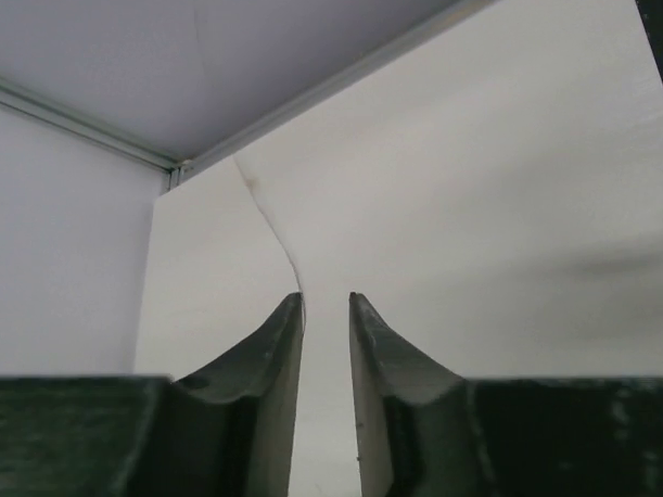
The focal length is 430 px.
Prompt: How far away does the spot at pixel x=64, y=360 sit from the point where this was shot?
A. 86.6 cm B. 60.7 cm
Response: B.

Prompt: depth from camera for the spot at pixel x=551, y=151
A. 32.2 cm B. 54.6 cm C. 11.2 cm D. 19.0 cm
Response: A.

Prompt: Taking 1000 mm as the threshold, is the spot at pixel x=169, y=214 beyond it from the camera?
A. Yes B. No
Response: B.

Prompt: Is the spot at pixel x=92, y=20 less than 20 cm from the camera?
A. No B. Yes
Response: A.

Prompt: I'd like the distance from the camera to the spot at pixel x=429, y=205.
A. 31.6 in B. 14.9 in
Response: B.

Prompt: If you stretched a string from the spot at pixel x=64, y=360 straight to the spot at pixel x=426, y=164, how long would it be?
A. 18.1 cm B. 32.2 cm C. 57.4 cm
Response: C.

